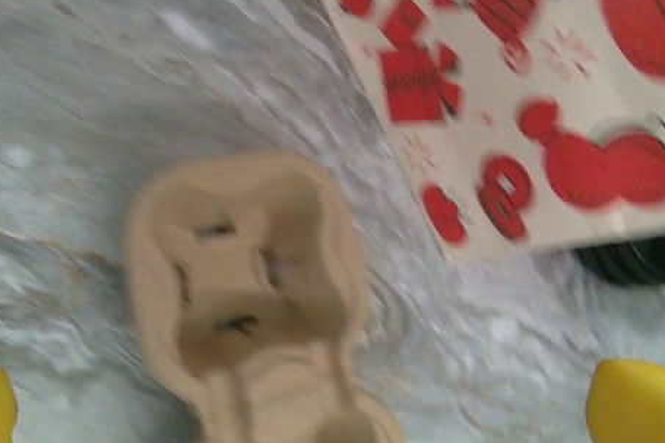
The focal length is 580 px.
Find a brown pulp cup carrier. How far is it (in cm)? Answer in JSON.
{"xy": [247, 262], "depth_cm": 29.2}
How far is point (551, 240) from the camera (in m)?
0.293
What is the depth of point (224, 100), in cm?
32.4
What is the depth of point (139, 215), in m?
0.235
